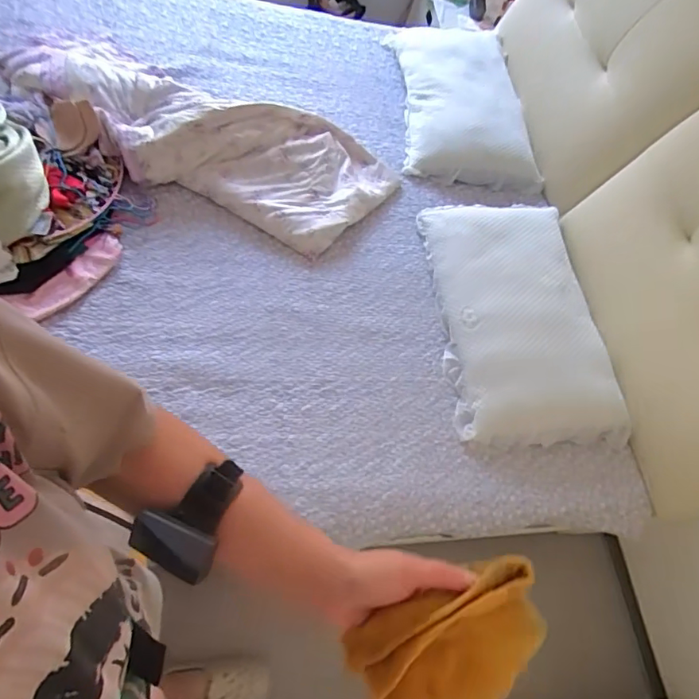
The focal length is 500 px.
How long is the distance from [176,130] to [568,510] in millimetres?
1331

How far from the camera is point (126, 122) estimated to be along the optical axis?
4.018ft

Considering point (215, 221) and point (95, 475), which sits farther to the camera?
point (215, 221)

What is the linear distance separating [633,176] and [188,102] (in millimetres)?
1194

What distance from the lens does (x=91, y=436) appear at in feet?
1.211

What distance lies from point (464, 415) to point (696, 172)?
2.647ft

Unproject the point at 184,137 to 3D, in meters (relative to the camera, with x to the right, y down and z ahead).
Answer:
(-0.414, -0.529, 1.222)

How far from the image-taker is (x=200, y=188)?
1.284m

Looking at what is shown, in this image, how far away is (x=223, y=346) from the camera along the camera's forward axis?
1.150 metres

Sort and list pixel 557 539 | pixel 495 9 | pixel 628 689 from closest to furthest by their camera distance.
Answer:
pixel 628 689 < pixel 557 539 < pixel 495 9

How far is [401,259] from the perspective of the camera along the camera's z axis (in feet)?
4.579

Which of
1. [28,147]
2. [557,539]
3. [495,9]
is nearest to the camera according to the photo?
[28,147]

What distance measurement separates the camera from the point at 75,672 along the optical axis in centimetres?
26.5

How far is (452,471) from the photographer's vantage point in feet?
3.867

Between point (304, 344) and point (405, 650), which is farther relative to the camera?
point (304, 344)

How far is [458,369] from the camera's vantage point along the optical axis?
1276 mm

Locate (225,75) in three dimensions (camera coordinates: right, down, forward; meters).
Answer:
(-0.381, -0.839, 1.500)

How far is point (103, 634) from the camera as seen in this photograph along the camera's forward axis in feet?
0.952

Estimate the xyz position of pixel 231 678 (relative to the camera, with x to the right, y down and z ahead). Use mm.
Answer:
(-288, 797, 1214)

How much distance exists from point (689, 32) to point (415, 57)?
30.22 inches

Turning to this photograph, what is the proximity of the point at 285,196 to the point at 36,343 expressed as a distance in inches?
43.18

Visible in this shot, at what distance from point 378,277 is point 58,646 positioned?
1169mm

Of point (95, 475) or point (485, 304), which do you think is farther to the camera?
point (485, 304)
